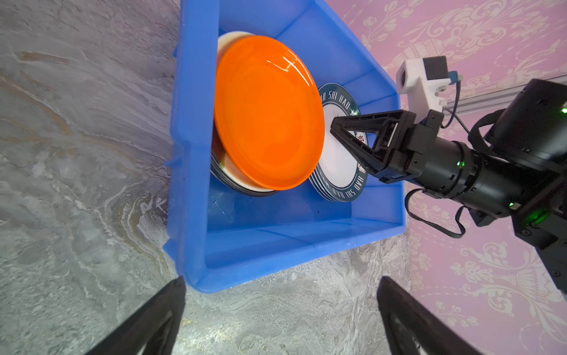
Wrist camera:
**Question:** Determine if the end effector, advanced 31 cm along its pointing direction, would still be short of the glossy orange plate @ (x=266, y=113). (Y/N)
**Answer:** N

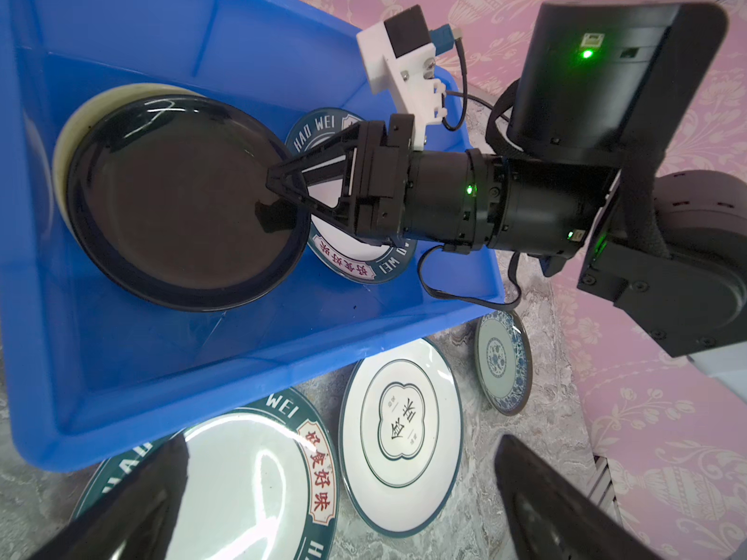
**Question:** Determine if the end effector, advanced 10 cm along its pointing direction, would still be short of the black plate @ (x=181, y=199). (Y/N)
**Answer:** Y

